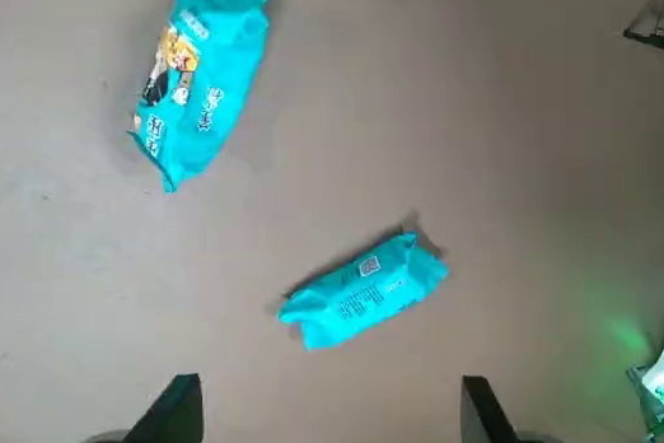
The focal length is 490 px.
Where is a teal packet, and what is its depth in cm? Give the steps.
Pixel: (350, 299)
Opposite edges: (301, 326), (432, 255)
Size in pixels = √((432 - 301)² + (326 - 255)²) = 149 px
True size ≈ 11.6 cm
Distance from the camera = focal length × true size / size in pixels = 490 × 11.6 / 149 = 38.1 cm
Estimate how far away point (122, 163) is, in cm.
31.1
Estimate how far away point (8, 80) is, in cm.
27.3
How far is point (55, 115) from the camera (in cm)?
28.8
